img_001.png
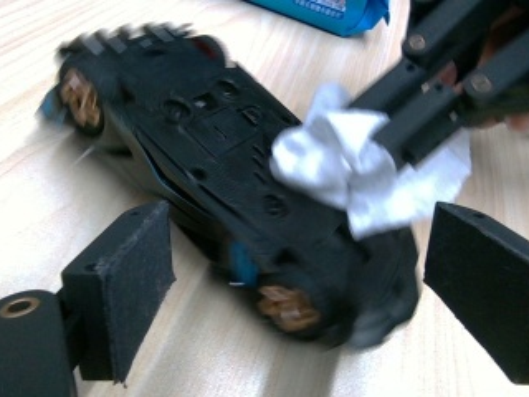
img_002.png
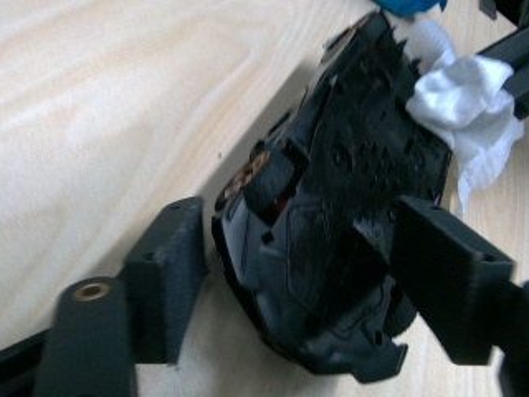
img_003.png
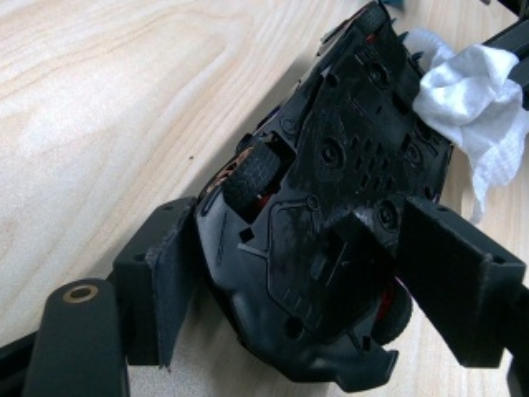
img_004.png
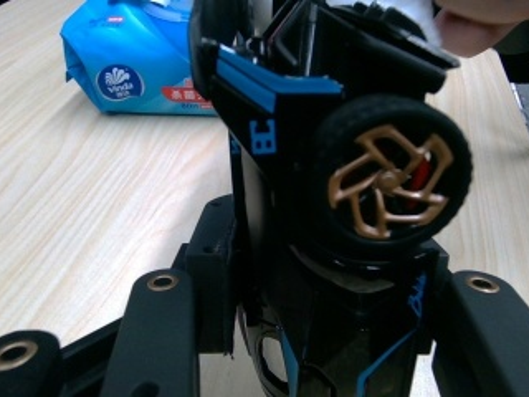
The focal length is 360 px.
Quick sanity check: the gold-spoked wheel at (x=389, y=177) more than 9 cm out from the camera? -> No.
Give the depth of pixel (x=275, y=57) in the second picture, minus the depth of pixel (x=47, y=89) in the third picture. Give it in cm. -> 6.2
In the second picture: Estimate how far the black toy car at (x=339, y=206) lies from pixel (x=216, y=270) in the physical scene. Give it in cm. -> 4.1
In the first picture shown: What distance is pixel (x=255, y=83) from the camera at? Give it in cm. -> 13.0
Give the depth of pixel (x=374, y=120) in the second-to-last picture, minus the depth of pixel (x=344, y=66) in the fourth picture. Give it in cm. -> 4.2
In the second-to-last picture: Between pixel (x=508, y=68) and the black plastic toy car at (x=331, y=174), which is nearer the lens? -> black plastic toy car at (x=331, y=174)
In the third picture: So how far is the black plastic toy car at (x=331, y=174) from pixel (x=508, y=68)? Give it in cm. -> 8.5
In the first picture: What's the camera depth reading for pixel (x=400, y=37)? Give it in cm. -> 30.5
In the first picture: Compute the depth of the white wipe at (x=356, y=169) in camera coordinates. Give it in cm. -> 10.6
